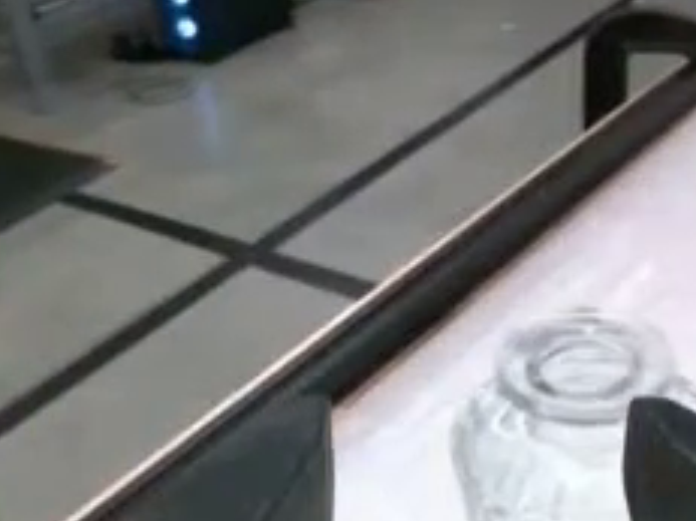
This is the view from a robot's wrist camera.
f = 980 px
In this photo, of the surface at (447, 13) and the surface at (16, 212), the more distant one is the surface at (447, 13).
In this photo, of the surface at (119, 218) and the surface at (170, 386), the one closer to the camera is the surface at (170, 386).
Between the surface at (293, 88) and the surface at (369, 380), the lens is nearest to the surface at (369, 380).
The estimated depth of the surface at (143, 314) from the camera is 2.16 m.
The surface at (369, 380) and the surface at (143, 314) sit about 1.79 m from each other.
